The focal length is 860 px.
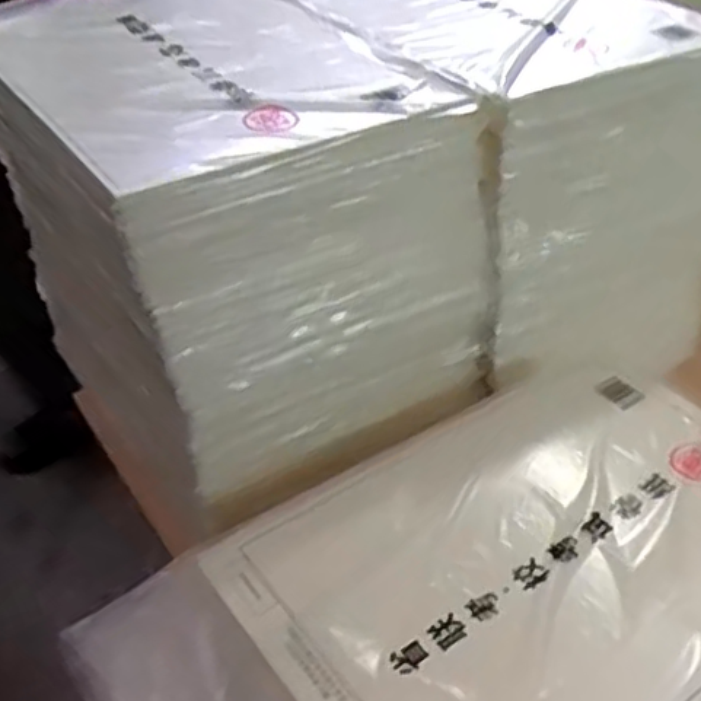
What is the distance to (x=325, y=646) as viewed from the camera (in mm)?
502

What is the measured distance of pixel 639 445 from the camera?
0.619 metres

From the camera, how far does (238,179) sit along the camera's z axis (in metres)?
0.548

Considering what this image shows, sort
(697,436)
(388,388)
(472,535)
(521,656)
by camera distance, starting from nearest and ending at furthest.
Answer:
(521,656)
(472,535)
(697,436)
(388,388)

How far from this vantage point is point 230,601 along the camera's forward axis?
1.765 ft

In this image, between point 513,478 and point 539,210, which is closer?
point 513,478

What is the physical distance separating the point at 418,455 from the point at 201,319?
182 millimetres

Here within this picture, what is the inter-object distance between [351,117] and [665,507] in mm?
342

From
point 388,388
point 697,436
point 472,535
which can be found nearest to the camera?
point 472,535

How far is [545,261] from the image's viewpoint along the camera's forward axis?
71.4 centimetres

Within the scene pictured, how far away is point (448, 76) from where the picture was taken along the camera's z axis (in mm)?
628

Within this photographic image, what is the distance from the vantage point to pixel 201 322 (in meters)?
0.582

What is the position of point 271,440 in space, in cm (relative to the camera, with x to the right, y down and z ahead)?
(-6.0, 7.1, 67.2)

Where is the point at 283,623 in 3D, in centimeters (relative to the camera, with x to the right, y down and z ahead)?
(-4.1, 16.8, 52.6)

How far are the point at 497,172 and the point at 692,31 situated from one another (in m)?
0.244

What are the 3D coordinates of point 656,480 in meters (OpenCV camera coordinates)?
(0.219, 0.093, 0.593)

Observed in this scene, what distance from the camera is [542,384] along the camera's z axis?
687 mm

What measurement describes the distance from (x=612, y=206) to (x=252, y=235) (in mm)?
314

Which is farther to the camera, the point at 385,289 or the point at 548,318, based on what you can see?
the point at 548,318

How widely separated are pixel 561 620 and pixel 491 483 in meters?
0.119

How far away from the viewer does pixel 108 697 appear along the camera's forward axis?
0.497 m

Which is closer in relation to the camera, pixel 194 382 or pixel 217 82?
pixel 194 382

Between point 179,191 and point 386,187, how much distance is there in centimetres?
14.8
